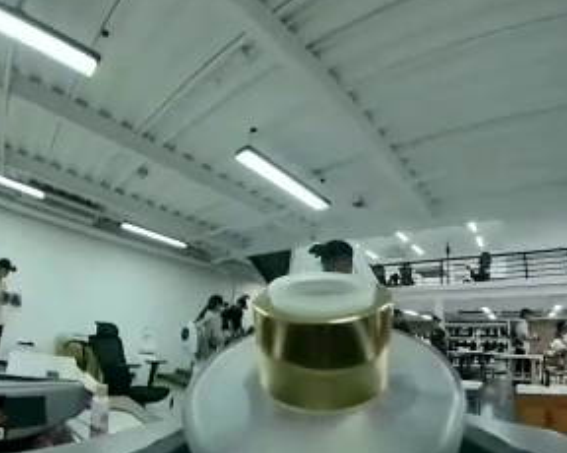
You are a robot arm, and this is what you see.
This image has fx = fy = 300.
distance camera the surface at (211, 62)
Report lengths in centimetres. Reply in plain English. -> In camera coordinates, the surface at (211, 62) has a depth of 181.6cm.
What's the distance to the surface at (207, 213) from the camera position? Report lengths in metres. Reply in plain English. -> The distance between the lens and the surface at (207, 213) is 4.210m.
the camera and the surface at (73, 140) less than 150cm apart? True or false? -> False.
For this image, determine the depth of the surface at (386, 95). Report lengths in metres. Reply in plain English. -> From the lens, the surface at (386, 95) is about 1.848m away.
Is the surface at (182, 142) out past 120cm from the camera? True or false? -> True.
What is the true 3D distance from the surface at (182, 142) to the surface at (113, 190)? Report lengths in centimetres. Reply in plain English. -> The straight-line distance between the surface at (182, 142) and the surface at (113, 190) is 167.6cm.
